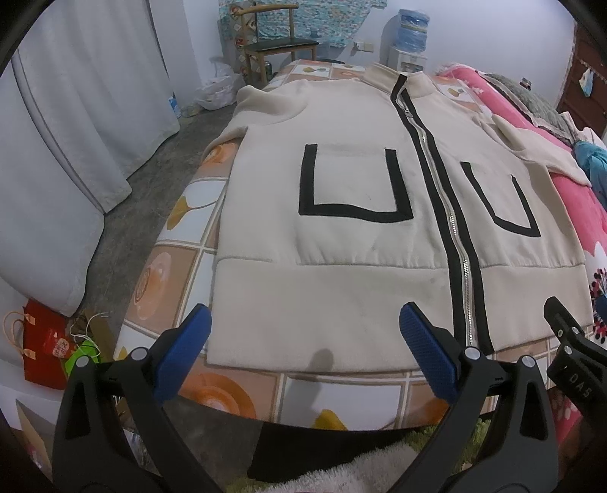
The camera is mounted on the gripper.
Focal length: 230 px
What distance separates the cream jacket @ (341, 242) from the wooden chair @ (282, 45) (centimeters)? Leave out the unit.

149.7

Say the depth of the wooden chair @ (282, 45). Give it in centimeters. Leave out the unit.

105.9

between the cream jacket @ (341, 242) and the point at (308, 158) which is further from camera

point at (308, 158)

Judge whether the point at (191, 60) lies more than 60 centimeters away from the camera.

Yes.

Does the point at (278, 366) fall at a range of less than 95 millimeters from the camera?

No.

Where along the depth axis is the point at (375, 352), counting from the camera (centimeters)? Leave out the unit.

16.0

